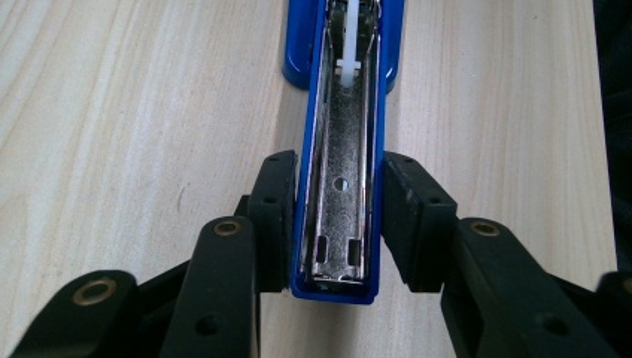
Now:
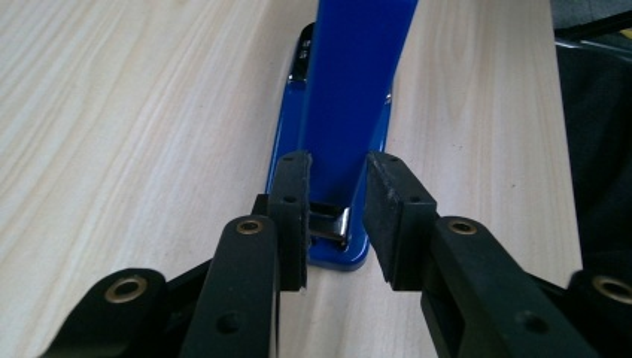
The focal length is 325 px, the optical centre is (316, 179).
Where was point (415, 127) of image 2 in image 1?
out of view
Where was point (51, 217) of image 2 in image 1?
[63, 64]
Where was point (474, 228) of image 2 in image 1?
on the gripper
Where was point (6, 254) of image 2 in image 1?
[25, 101]
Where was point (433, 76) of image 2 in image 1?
out of view
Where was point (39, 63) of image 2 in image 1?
out of view
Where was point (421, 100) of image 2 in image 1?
out of view
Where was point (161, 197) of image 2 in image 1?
[176, 40]
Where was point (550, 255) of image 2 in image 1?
[571, 80]
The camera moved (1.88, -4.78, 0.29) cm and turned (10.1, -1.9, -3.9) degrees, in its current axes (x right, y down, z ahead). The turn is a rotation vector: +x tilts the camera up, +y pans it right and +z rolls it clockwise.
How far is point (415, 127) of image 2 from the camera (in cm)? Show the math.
Same point in image 1: out of view, so can't triangulate
Depth ~ 17.6 cm
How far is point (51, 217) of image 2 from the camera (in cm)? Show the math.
Same point in image 1: (63, 64)
Lens distortion: small
Corrected for the turn = (63, 64) rotated by (-10.1, 1.9, 3.9) degrees = (97, 112)
Parallax in y = 112 - 217 = -105 px
Pixels from centre = 112 - 179 = -67 px
Depth = (focal length * move down - pixels from centre * move ahead) / parallax = (325 * (-4.78) - (-67) * 0.29) / (-105) = (-1553.5 - (-19.43)) / (-105) = -1534.07 / (-105) = 14.6 cm
